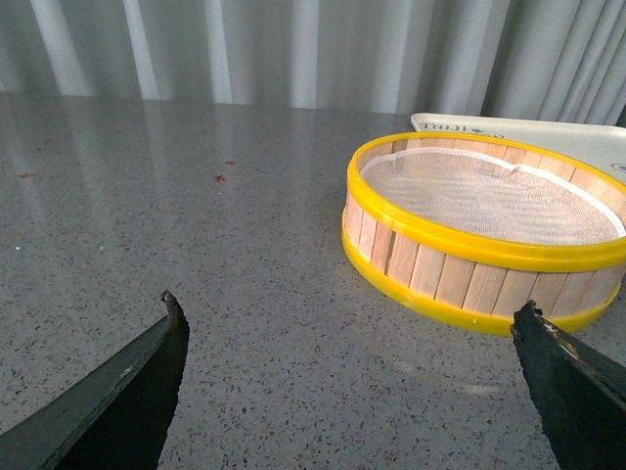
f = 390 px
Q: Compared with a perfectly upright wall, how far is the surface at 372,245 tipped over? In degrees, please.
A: 1°.
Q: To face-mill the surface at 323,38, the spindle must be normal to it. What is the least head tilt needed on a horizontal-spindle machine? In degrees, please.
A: 1°.
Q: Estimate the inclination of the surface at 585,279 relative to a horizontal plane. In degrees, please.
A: 90°.
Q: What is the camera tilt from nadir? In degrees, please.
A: 59°.
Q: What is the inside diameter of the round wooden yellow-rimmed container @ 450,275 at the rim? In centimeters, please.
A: 21.2 cm.
